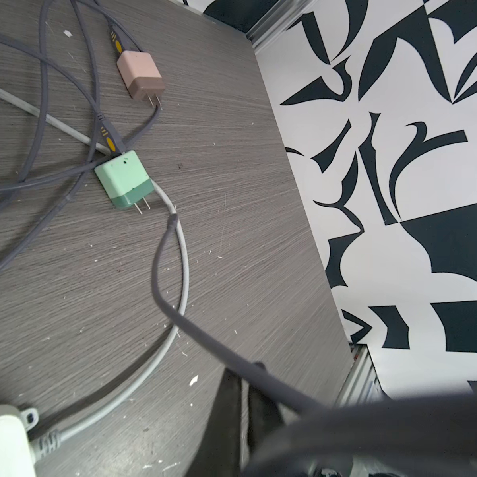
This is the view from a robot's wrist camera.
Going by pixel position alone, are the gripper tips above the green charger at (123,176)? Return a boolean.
false

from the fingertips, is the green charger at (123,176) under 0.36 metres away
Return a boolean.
true

